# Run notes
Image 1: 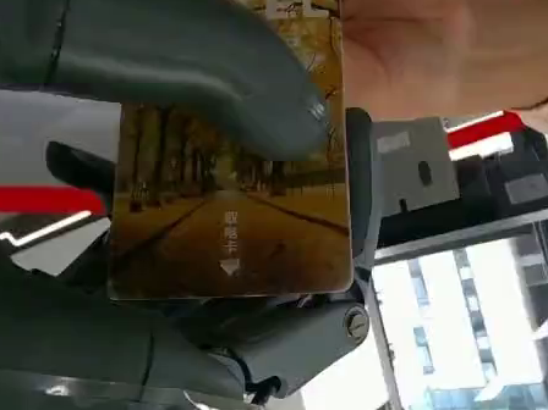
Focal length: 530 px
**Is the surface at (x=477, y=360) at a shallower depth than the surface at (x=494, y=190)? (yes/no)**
No.

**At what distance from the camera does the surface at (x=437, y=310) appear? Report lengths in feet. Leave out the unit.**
10.5

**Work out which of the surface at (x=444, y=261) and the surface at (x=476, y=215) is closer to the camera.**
surface at (x=476, y=215)

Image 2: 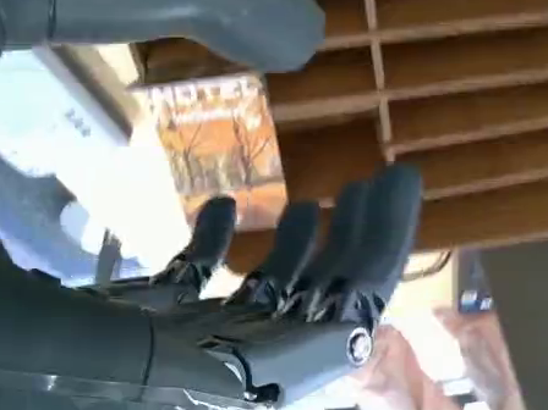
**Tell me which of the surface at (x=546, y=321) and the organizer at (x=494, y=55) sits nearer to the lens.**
organizer at (x=494, y=55)

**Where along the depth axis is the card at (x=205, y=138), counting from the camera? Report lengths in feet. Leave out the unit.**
0.8

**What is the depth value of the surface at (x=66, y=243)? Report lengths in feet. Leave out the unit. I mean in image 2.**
6.0

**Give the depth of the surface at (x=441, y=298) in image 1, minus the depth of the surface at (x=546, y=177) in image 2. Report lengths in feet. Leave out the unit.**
9.6

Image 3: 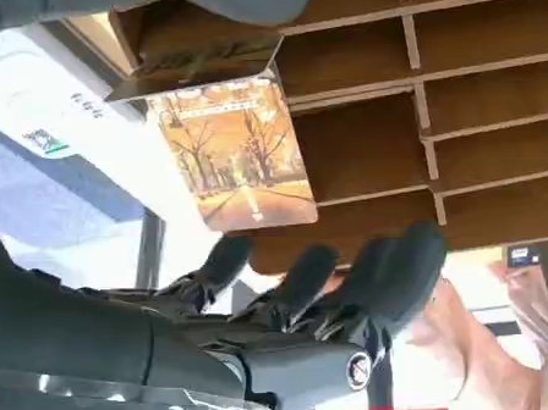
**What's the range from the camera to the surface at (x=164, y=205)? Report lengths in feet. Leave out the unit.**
1.6

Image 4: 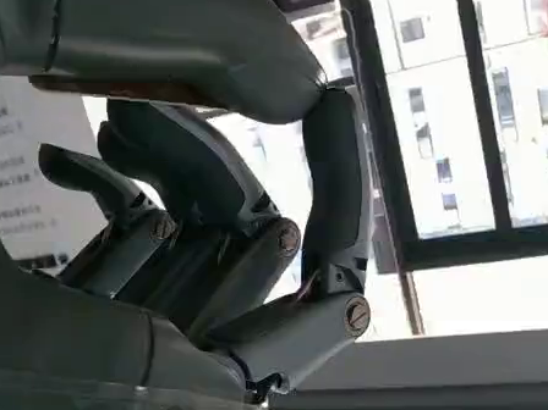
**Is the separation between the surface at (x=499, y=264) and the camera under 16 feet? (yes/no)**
Yes.

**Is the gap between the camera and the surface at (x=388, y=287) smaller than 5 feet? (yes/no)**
No.

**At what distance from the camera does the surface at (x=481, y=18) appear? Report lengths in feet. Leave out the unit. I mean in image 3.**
0.6

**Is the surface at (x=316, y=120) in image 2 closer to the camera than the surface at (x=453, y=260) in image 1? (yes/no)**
Yes.

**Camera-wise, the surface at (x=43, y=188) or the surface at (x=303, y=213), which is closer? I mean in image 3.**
surface at (x=303, y=213)

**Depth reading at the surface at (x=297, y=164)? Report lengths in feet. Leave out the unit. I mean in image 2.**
0.9

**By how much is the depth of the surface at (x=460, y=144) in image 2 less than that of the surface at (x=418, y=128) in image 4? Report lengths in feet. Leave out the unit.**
8.6

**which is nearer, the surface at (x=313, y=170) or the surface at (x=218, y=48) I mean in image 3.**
surface at (x=218, y=48)

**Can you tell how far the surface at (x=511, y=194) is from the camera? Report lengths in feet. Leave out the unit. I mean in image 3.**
0.7

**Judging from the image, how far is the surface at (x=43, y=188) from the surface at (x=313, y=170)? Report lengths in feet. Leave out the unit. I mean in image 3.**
5.9

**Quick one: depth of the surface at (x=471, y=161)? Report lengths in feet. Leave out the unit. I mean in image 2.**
0.8

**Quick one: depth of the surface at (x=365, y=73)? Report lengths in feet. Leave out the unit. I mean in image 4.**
9.5

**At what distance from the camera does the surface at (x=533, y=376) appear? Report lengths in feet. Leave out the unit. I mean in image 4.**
8.4

